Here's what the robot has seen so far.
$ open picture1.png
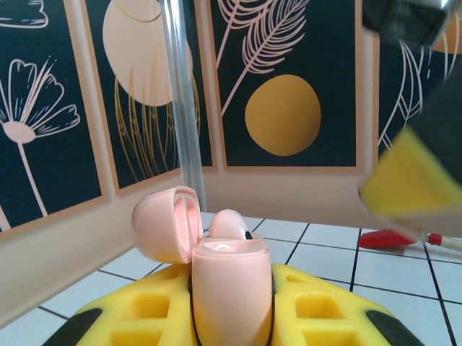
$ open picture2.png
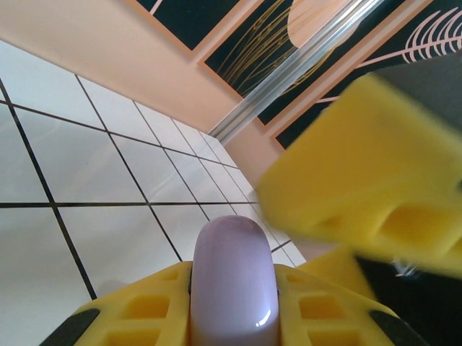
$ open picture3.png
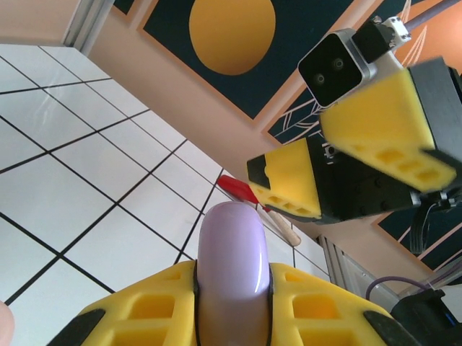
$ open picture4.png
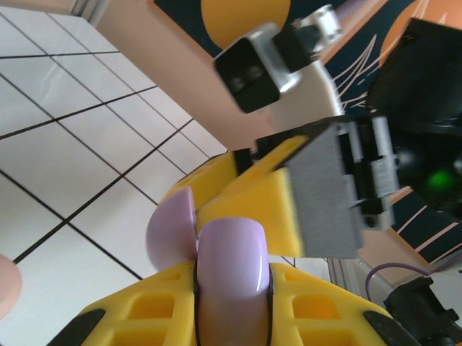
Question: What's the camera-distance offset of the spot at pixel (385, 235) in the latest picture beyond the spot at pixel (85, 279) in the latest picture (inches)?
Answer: 18.4

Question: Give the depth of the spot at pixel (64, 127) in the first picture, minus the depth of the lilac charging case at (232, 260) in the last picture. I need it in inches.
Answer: 16.0

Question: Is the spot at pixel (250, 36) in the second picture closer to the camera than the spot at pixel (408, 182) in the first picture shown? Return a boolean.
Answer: false

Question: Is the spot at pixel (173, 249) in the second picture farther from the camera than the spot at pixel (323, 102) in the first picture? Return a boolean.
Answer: false

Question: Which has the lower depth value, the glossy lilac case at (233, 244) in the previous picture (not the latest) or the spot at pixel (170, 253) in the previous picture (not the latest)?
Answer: glossy lilac case at (233, 244) in the previous picture (not the latest)

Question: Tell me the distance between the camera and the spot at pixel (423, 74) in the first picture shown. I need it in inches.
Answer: 20.1

